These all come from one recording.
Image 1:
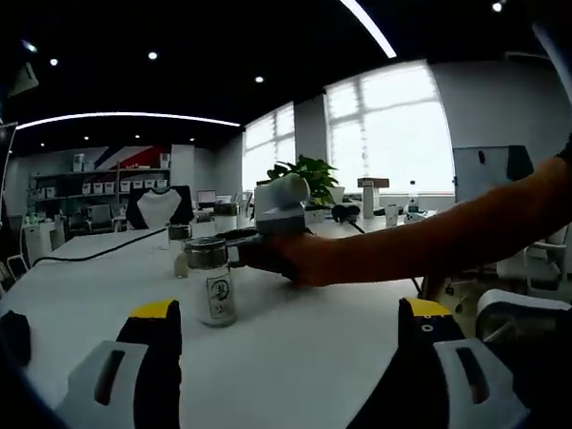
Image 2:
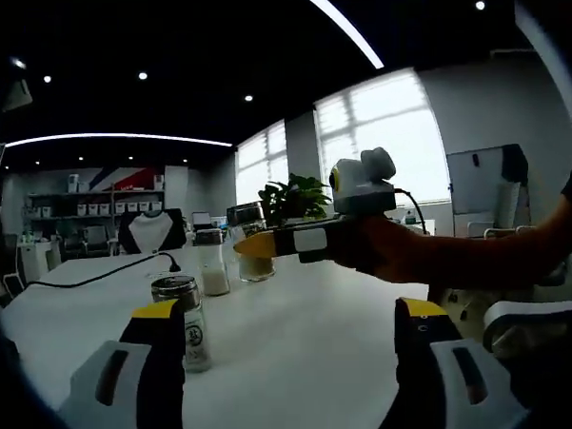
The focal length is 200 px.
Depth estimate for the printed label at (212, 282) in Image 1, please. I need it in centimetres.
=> 17
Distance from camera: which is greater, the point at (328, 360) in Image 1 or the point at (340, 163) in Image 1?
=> point at (340, 163) in Image 1
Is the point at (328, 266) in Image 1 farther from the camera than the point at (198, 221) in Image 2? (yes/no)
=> No.
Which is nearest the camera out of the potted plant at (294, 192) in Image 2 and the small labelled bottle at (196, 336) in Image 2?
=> small labelled bottle
